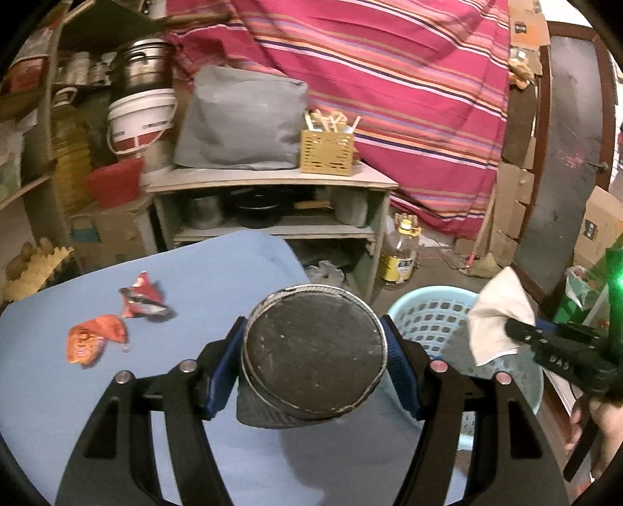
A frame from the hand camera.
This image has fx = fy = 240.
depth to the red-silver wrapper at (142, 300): 0.232 m
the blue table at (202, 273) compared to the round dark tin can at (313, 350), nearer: The round dark tin can
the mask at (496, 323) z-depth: 0.183 m
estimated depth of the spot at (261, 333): 0.086 m
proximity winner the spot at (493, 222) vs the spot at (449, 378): The spot at (449, 378)
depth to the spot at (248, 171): 0.689 m
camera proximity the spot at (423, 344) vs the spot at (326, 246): The spot at (423, 344)
